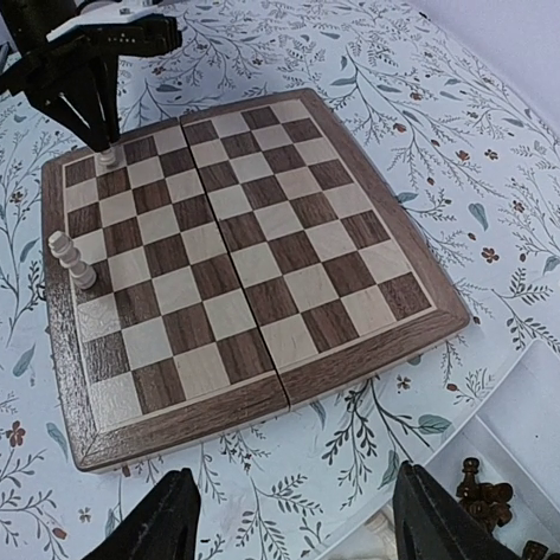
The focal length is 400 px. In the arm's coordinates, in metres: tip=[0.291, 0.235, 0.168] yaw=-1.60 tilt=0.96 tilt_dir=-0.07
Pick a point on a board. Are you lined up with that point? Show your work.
Board: pixel (269, 277)
Spot straight below the gripper: (279, 489)
Gap right in the image ≈ -0.006 m
Gap up in the image ≈ 0.140 m
Image right, in the arm's axes = (cos(yaw), sin(yaw)) = (cos(-1.60), sin(-1.60)) = (-0.029, -1.000)
Image up, in the arm's axes = (-sin(yaw), cos(yaw)) = (1.000, -0.029)
Move = gap right × image right + gap up × image up = -0.006 × (-0.029, -1.000) + 0.140 × (1.000, -0.029) = (0.140, 0.002) m
Target = tip + move = (0.291, 0.235) + (0.140, 0.002) = (0.431, 0.237) m
Distance to move = √(0.140² + 0.002²) = 0.140 m
Lined up (within 0.02 m)? 0.140 ≥ 0.02, so no
